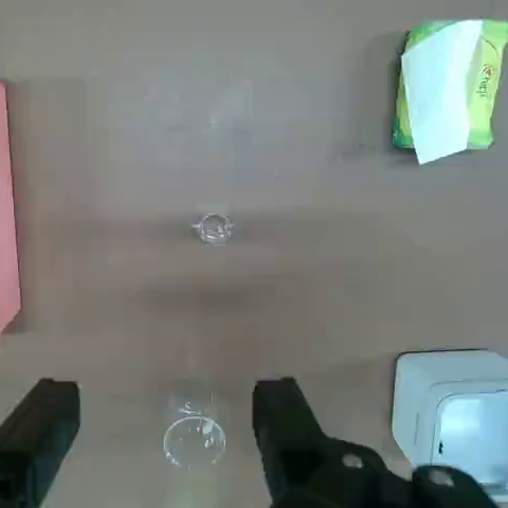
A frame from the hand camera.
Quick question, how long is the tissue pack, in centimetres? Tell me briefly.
Looks like 14.3 centimetres.
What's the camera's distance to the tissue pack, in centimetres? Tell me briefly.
43.4 centimetres.
